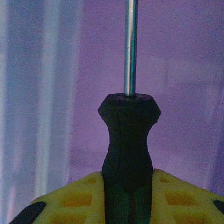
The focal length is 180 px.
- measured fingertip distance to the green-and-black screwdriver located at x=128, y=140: 0.03 m.
